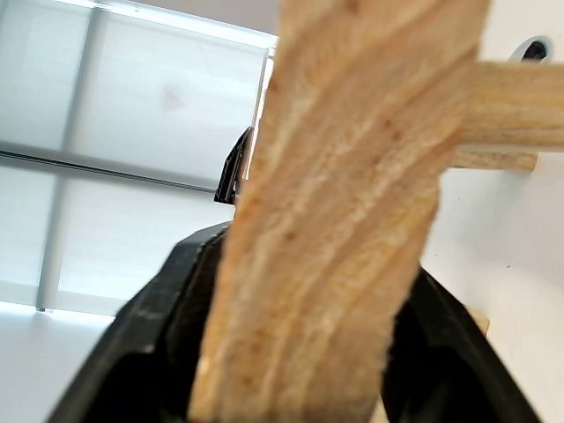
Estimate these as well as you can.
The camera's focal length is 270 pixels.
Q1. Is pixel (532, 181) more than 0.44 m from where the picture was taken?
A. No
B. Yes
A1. A

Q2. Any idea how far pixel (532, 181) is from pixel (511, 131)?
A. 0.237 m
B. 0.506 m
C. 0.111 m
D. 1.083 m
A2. A

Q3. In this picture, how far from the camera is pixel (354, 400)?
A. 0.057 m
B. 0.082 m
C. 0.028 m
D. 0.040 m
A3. A

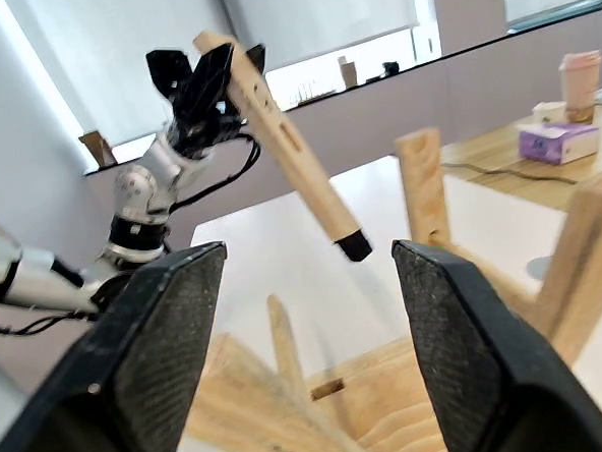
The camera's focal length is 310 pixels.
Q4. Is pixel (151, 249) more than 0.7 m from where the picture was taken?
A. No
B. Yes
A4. A

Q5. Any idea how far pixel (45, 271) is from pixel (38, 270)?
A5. 0.007 m.

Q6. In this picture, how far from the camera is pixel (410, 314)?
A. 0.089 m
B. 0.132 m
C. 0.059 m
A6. A

